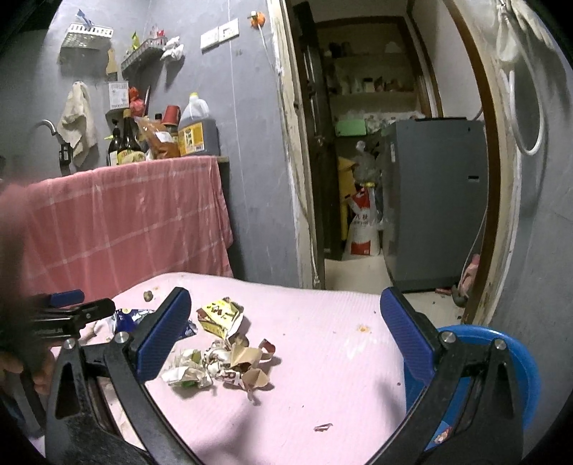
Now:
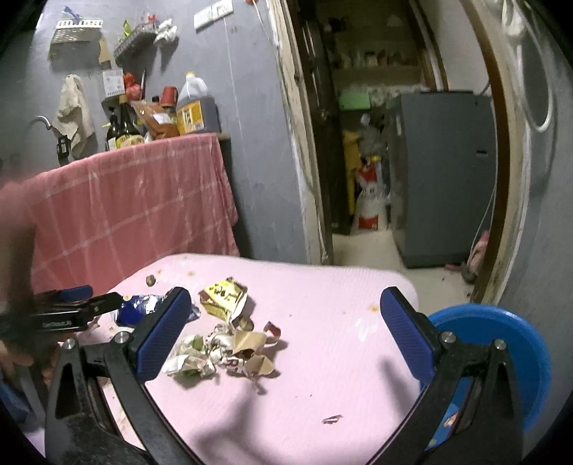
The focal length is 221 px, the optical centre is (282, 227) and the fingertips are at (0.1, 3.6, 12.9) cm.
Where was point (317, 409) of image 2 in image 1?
[309, 418]
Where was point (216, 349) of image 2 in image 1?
[214, 363]
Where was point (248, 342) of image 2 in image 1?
[245, 356]
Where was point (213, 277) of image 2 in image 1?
[210, 296]
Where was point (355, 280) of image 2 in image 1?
[346, 303]
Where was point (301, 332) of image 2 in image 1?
[294, 349]
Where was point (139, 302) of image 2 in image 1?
[137, 316]
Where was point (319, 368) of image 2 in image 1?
[311, 382]
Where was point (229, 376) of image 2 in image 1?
[225, 388]
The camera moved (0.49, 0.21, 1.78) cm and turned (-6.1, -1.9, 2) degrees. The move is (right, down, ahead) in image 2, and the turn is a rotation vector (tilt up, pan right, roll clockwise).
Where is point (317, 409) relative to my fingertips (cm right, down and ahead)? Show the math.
Same point in image 1: (309, 418)
Lens distortion: too large to triangulate
Depth ≈ 11.4 cm
Right of the camera ≈ 2.5 cm
Down from the camera ≈ 12.9 cm
From the fingertips = (right, down, depth) - fingertips = (2.5, 12.9, 11.4) - (0.1, 3.6, 12.9) = (2.4, 9.3, -1.5) cm
If I closed now, would that point be between the fingertips? no
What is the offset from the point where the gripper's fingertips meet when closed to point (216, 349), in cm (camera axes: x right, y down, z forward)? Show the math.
Same point in image 1: (214, 363)
Lens distortion: too large to triangulate
Depth ≈ 16.9 cm
Right of the camera ≈ -5.8 cm
Down from the camera ≈ 11.0 cm
From the fingertips = (right, down, depth) - fingertips = (-5.8, 11.0, 16.9) - (0.1, 3.6, 12.9) = (-5.9, 7.4, 4.0) cm
If I closed now, would that point be between the fingertips? no
